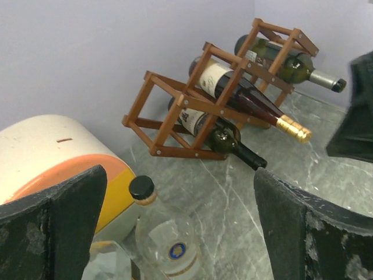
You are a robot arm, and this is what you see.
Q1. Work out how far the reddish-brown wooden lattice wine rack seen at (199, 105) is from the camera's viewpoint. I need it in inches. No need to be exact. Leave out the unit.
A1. 18

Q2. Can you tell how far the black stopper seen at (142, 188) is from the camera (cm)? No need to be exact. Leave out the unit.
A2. 29

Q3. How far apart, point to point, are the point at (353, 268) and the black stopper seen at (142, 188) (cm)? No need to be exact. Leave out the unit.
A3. 24

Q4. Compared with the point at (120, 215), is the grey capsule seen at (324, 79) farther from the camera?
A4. Yep.

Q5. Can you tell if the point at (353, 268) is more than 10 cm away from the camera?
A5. Nope.

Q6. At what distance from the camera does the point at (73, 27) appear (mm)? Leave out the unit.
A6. 483

